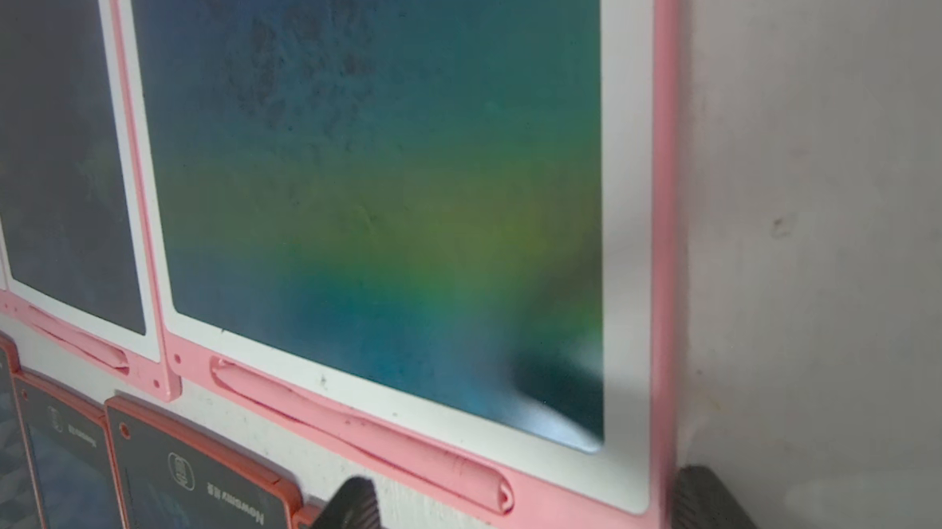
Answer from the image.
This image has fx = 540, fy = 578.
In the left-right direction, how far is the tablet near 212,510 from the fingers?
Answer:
left 89 millimetres
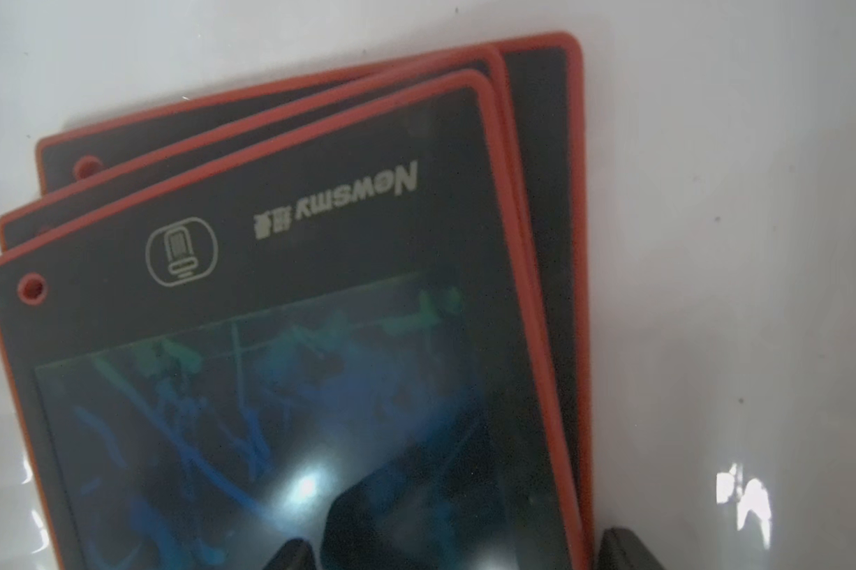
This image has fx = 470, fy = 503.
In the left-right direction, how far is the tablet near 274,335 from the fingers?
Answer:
left 27 millimetres
